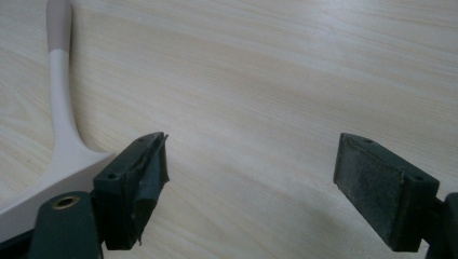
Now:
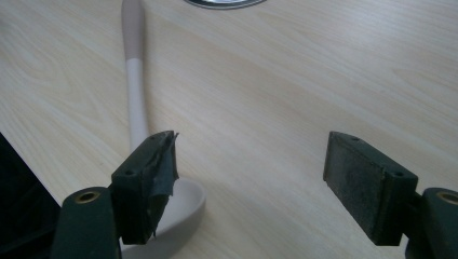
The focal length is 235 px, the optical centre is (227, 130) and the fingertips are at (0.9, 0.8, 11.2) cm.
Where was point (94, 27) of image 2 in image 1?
[22, 31]
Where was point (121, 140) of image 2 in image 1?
[50, 134]
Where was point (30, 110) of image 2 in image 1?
out of view
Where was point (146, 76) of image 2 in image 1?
[72, 66]
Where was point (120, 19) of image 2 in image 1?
[45, 19]
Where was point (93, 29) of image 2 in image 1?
[21, 33]
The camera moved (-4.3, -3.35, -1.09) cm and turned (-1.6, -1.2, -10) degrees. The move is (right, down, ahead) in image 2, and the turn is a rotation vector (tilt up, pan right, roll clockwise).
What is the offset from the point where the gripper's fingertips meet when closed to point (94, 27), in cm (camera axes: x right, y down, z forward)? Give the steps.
Same point in image 1: (22, 31)
Lens distortion: small
Corrected for the turn = (22, 31) rotated by (1.6, 1.2, 10) degrees = (48, -9)
Disparity in x = 48 - 94 = -46 px
Pixels from centre = 48 - 227 = -179 px
Depth = (focal length * move right - pixels from centre * move ahead) / disparity = (235 * (-4.3) - (-179) * (-1.09)) / (-46) = (-1010.5 - 195.11) / (-46) = -1205.61 / (-46) = 26.2 cm
Right of the camera: about -15.1 cm
Down from the camera: about -11.5 cm
Offset = (right, down, depth) - fingertips = (-15.1, -11.5, 26.2) - (0.9, 0.8, 11.2) = (-16.0, -12.3, 15.0) cm
Would the fingertips close on that exact spot? no
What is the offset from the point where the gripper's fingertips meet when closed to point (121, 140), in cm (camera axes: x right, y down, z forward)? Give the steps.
Same point in image 1: (50, 134)
Lens distortion: small
Corrected for the turn = (50, 134) rotated by (1.6, 1.2, 10) degrees = (60, 98)
Disparity in x = 60 - 121 = -61 px
Pixels from centre = 60 - 227 = -167 px
Depth = (focal length * move right - pixels from centre * move ahead) / disparity = (235 * (-4.3) - (-167) * (-1.09)) / (-61) = (-1010.5 - 182.03) / (-61) = -1192.53 / (-61) = 19.5 cm
Right of the camera = (x - centre x) * depth / focal length = (121 - 227) * 19.5 / 235 = -8.8 cm
Down from the camera = (y - centre y) * depth / focal length = (140 - 130) * 19.5 / 235 = 0.8 cm
Offset = (right, down, depth) - fingertips = (-8.8, 0.8, 19.5) - (0.9, 0.8, 11.2) = (-9.7, 0.0, 8.3) cm
Would the fingertips close on that exact spot? no
